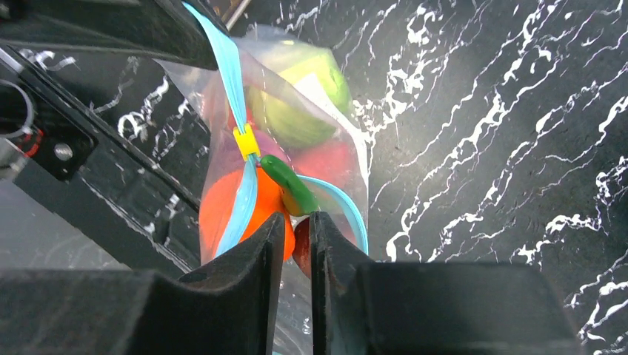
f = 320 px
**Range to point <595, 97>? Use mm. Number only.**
371

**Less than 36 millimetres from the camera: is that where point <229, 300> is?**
Nope

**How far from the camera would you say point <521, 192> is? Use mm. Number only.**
385

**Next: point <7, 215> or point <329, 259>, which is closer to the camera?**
point <329, 259>

